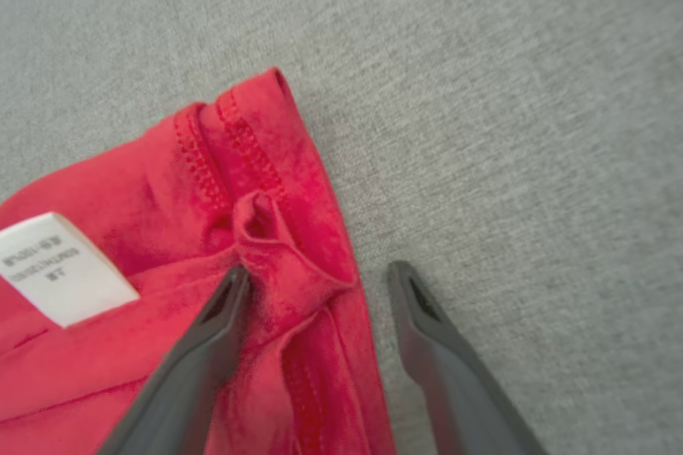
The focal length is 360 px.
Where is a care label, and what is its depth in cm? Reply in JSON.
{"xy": [42, 255], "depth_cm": 9.3}
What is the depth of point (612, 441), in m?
0.074
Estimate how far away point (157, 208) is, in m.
0.105
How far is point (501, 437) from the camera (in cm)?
6.0
